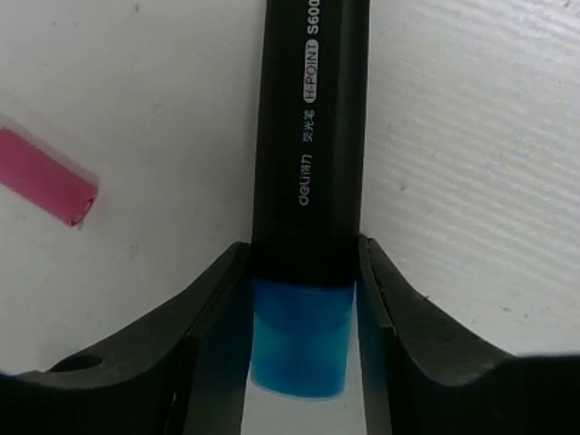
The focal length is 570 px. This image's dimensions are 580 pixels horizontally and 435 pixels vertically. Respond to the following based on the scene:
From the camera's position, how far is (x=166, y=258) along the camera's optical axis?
15.8cm

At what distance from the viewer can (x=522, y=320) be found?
0.149m

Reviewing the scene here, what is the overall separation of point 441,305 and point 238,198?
6.1 centimetres

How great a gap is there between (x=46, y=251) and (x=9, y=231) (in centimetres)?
1.2

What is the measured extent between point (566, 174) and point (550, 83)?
23 mm

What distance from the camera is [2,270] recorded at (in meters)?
0.166

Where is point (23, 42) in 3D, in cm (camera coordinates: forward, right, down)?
(14.5, -6.8, -4.5)

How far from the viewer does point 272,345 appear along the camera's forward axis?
14.2 centimetres

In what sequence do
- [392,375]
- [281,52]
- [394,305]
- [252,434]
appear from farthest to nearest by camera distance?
[252,434]
[281,52]
[394,305]
[392,375]

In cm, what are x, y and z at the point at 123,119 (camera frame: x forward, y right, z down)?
(14.8, -4.3, -2.6)

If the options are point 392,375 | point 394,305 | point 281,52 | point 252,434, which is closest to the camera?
point 392,375

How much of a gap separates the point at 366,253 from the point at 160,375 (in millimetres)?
71

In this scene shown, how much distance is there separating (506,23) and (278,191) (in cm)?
6.7

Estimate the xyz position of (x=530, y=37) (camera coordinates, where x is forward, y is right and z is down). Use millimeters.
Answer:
(128, 57, -43)

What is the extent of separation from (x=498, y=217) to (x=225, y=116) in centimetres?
7.4

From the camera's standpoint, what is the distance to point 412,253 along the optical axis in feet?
0.485

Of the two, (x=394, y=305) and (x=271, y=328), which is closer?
(x=394, y=305)

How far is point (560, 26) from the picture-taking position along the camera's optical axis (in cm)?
12.6

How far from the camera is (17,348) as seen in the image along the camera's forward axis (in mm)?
173

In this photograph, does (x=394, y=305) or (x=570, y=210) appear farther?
(x=570, y=210)

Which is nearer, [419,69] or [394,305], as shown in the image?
[394,305]

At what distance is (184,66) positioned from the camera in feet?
0.464

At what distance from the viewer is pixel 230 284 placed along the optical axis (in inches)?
4.40
